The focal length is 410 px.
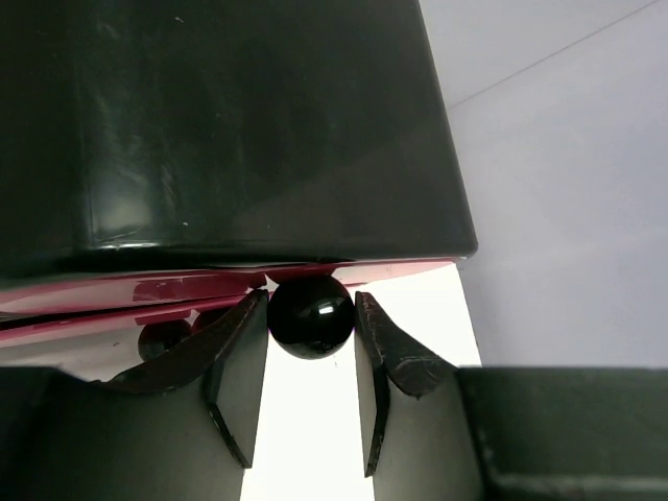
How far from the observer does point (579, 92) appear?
492mm

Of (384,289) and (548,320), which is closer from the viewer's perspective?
(384,289)

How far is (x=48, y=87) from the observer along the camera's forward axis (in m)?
0.079

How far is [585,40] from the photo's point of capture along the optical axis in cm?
48.3

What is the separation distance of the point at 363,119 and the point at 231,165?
6.0cm

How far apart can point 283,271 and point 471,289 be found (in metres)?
0.528

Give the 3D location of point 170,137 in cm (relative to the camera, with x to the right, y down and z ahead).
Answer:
(-3.4, -2.5, 8.8)

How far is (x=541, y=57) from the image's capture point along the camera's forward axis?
1.670 feet

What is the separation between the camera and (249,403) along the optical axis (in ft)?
0.373

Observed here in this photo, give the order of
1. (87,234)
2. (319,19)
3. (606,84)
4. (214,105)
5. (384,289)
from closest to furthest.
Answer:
(87,234) → (214,105) → (319,19) → (384,289) → (606,84)

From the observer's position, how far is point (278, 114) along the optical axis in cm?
11.2

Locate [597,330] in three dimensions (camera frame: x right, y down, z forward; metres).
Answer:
(0.329, 0.092, 0.491)

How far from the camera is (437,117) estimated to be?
6.97 inches

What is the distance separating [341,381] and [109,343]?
19.5 centimetres

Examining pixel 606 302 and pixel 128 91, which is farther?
pixel 606 302

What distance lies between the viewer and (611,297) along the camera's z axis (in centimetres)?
48.1

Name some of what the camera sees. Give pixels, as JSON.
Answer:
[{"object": "top pink drawer", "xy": [104, 292]}]

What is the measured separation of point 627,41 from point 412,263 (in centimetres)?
49.5
